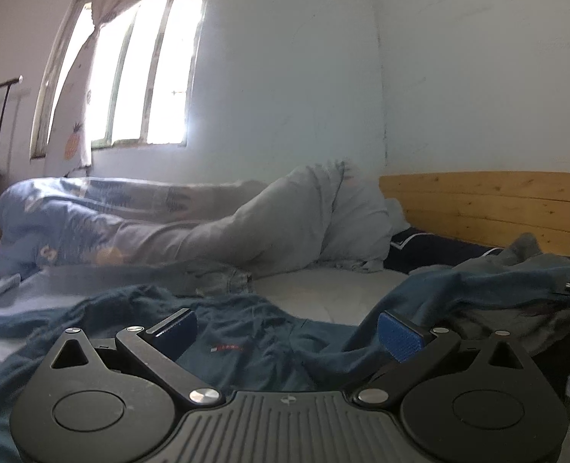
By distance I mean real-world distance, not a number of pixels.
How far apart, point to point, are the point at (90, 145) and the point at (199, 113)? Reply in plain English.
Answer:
The point at (90, 145) and the point at (199, 113) are 23.0 inches apart.
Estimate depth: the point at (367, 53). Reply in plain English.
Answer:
The camera is separated from the point at (367, 53) by 58.1 inches.
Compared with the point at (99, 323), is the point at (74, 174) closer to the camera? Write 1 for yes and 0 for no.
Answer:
0
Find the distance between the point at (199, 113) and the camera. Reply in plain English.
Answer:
In this image, the depth of the point at (199, 113) is roughly 51.2 inches.
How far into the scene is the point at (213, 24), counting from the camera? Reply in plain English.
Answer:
Seen from the camera, the point at (213, 24) lies at a depth of 48.7 inches.
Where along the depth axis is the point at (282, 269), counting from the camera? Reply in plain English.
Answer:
Relative to the camera, the point at (282, 269) sits at a depth of 35.0 inches.
